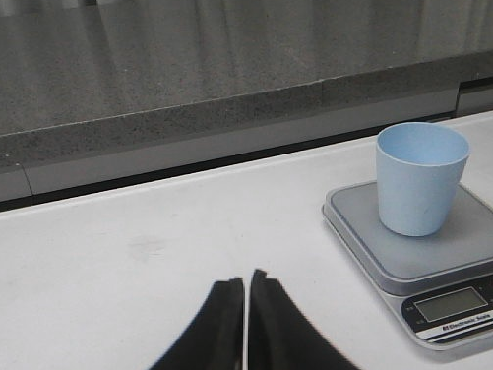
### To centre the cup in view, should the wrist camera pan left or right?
Right.

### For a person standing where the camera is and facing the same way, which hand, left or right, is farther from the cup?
Left.

